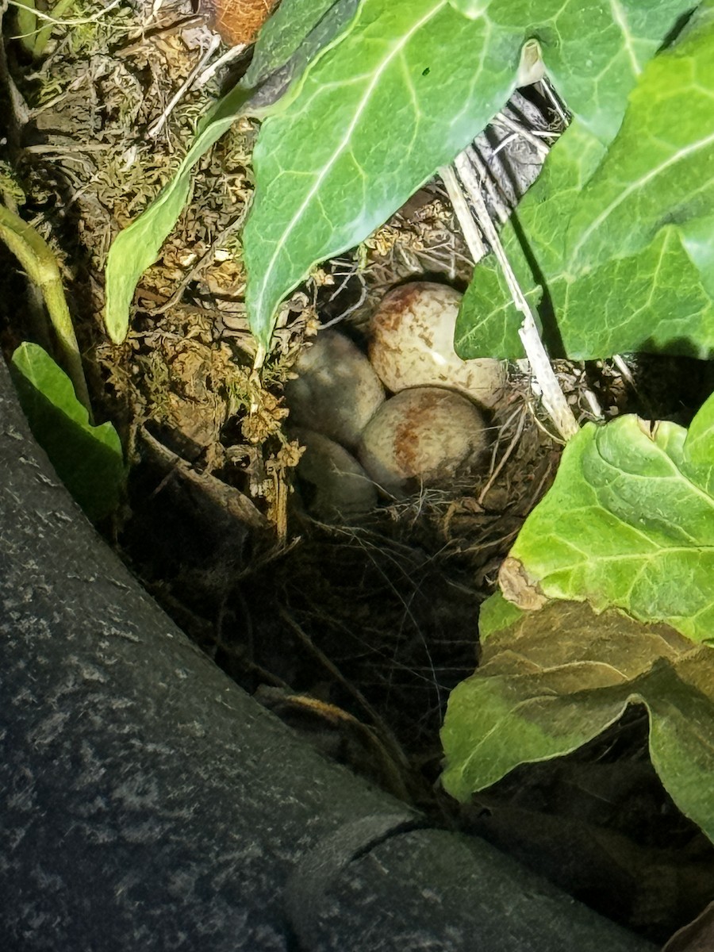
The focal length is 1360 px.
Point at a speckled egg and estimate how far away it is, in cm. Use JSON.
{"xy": [428, 344], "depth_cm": 18.8}
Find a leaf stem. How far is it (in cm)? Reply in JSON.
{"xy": [522, 304], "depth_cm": 15.6}
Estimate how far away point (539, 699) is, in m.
0.144
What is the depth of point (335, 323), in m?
0.194
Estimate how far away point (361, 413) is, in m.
0.193
